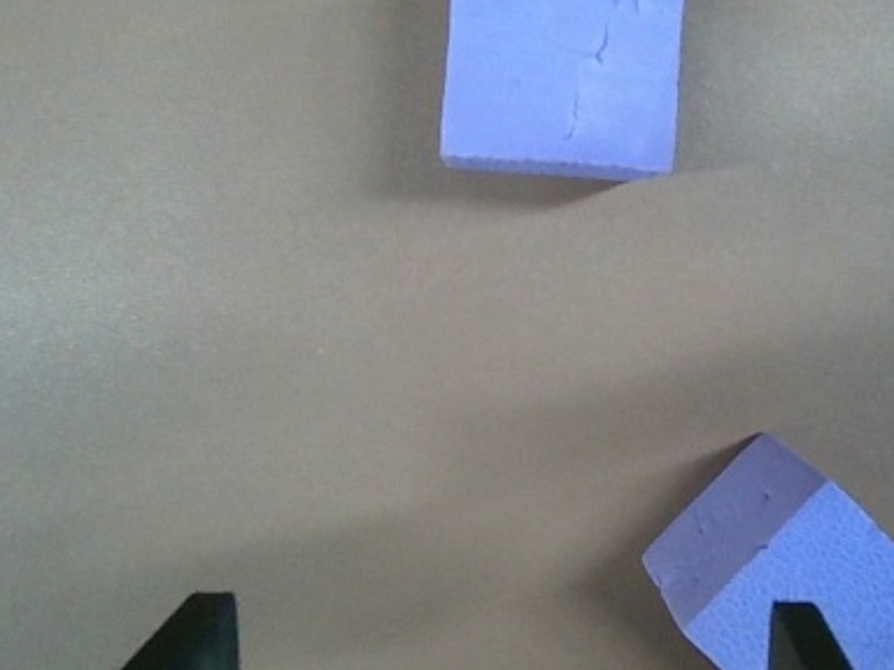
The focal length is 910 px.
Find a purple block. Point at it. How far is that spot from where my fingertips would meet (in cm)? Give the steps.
Where the fingertips would meet: at (504, 646), depth ~ 16.4 cm
Purple block: at (566, 5), depth ~ 22.5 cm
Forward = object depth - fingertip depth = 22.5 - 16.4 = 6.1 cm
Right of the fingertips ~ 1.2 cm
Down from the fingertips ~ -13.7 cm
Straight-line distance = sqrt(forward**2 + right**2 + down**2) = sqrt(6.1**2 + 1.2**2 + (-13.7)**2) = 15.0 cm
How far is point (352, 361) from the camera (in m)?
0.285
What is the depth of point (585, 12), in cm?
22.5
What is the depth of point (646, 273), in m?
0.292
